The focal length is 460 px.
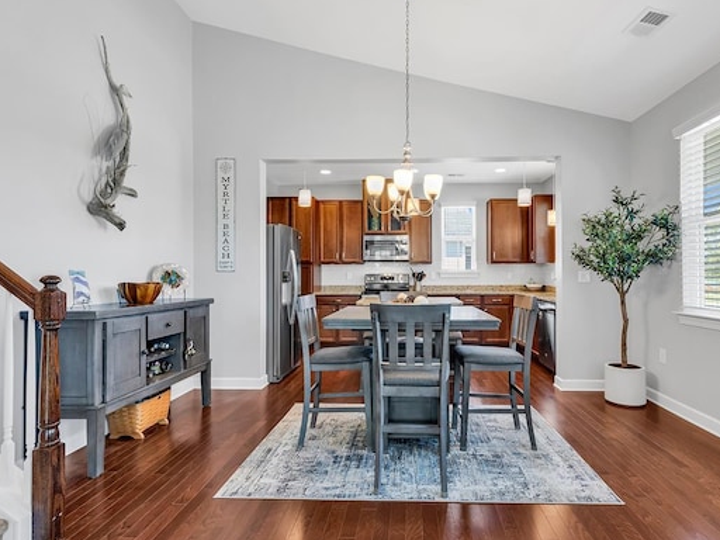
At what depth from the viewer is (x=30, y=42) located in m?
2.71

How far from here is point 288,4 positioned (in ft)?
12.4

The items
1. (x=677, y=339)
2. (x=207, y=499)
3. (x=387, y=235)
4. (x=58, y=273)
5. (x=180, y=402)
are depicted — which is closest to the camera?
(x=207, y=499)

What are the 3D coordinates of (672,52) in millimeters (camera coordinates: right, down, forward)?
(2151, -1492, 3008)

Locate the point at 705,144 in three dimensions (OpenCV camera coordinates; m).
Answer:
(2.55, -0.93, 3.23)

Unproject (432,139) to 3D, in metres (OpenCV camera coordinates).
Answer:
(0.70, -1.24, 4.35)

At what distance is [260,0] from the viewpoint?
3853 millimetres

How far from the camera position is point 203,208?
15.0 feet

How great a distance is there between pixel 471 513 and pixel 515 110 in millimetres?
3542

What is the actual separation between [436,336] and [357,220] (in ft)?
14.8

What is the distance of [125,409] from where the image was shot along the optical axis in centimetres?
321

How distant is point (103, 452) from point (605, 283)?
4100mm

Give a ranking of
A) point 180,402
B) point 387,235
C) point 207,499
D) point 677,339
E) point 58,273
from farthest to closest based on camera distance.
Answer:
1. point 387,235
2. point 180,402
3. point 677,339
4. point 58,273
5. point 207,499

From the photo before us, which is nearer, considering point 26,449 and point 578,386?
point 26,449

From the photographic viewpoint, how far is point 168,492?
7.99 ft

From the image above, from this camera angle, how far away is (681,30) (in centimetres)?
277

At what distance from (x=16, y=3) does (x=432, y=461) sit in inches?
135

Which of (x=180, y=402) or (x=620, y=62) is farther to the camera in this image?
(x=180, y=402)

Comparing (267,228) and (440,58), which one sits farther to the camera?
(267,228)

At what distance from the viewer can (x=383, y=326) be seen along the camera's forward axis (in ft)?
7.93

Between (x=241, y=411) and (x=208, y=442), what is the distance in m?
0.69

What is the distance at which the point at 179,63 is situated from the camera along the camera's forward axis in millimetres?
4328

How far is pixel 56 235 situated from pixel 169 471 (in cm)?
155
